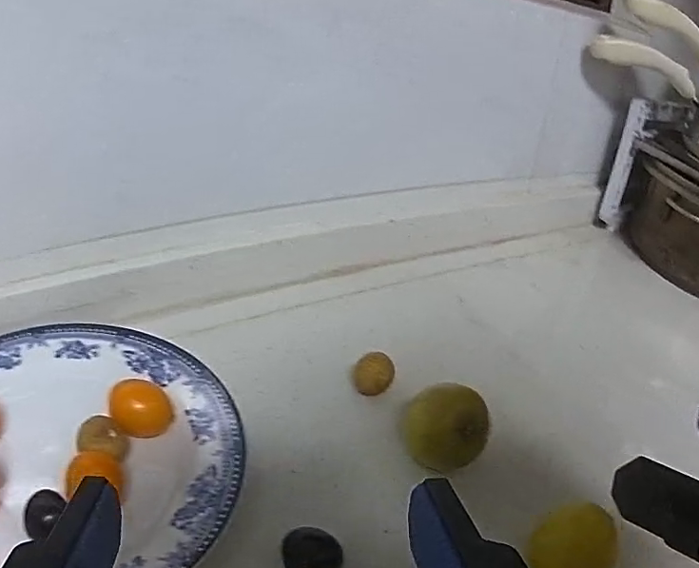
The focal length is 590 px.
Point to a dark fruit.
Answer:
(44, 512)

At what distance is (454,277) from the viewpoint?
19.97 inches

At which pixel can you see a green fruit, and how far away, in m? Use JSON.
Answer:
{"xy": [445, 426], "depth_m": 0.297}

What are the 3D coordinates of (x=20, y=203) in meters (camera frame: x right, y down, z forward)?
(-0.202, -0.055, 0.320)

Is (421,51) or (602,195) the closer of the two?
(421,51)

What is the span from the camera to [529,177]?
583mm

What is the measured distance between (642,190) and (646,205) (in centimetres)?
2.0

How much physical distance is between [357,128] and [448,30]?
11.3 cm

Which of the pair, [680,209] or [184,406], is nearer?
[184,406]

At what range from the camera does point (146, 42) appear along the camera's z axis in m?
0.316

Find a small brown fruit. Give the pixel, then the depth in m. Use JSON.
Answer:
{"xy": [374, 374], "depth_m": 0.354}

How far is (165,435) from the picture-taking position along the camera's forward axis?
0.303 m

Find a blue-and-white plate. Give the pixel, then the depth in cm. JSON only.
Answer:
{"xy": [210, 502], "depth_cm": 26.2}

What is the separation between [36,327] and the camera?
1.142 feet

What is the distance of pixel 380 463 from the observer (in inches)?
12.44

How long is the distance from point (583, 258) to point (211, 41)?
1.410 feet

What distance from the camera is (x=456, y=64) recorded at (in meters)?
0.456

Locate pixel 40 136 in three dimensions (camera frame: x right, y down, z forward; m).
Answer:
(-0.181, -0.093, 0.307)

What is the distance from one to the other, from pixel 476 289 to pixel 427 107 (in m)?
0.158

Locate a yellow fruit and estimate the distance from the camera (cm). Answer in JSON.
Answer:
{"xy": [573, 547], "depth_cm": 23.7}

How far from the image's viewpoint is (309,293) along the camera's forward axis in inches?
17.77

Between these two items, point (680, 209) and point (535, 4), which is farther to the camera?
point (680, 209)
